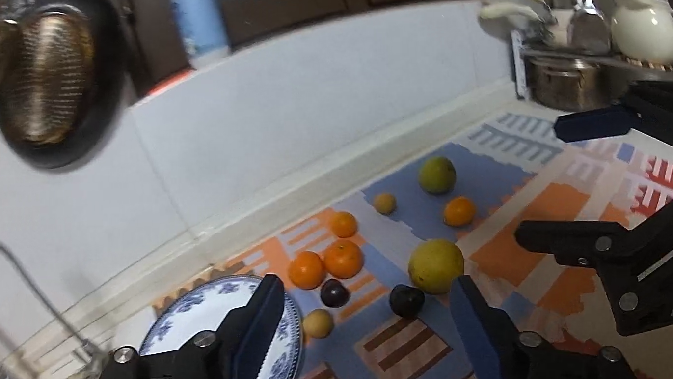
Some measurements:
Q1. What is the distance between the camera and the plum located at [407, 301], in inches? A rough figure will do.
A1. 9 inches.

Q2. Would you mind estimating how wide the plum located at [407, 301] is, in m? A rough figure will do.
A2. 0.03 meters.

